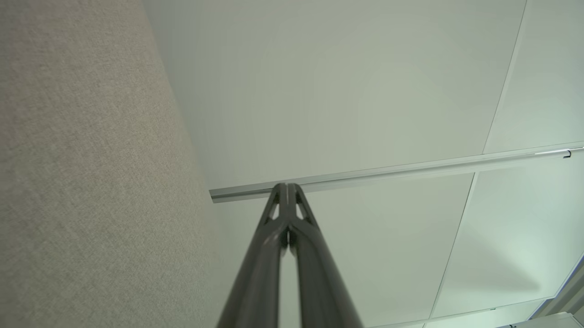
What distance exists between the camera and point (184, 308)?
0.931 feet

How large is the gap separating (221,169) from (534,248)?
5.107ft

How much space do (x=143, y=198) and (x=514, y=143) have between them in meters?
1.123

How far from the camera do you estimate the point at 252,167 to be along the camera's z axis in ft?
2.525

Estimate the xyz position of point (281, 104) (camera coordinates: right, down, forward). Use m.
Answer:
(-0.038, -0.208, 0.679)

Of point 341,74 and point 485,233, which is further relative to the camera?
point 485,233

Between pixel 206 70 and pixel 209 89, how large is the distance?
0.168ft

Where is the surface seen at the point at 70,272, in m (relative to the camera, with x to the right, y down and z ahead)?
(-0.159, 0.072, 0.148)

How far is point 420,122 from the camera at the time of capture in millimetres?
728

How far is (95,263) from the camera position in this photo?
16.9 cm

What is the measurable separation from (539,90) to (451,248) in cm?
72.5

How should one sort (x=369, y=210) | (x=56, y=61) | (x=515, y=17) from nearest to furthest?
(x=56, y=61) < (x=515, y=17) < (x=369, y=210)

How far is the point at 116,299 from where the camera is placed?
0.600ft

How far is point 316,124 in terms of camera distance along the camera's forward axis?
0.717 metres

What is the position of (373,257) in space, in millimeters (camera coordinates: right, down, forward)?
(375, 402, 1037)

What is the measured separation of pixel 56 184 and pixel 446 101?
88.6 cm

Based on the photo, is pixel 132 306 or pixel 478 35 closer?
pixel 132 306

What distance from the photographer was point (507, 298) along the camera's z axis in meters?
1.208

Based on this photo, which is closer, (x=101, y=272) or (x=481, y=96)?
(x=101, y=272)

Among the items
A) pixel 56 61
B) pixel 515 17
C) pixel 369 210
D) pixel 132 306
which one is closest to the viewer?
pixel 56 61

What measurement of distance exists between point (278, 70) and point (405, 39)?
366mm

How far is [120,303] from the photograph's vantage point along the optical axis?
18.6 cm

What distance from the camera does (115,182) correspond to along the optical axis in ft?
0.665
